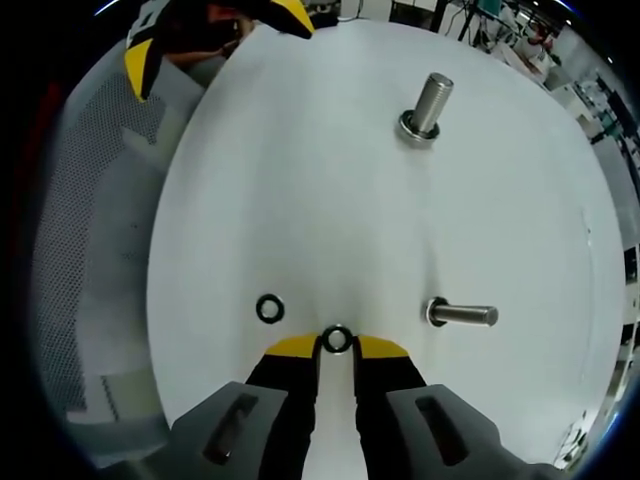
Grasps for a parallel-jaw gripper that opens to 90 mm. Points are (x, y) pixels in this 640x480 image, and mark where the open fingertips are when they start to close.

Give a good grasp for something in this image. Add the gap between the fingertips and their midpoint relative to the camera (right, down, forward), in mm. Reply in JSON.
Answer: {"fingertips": [[421, 349], [485, 279]], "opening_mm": 56, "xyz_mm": [70, 37, 95]}

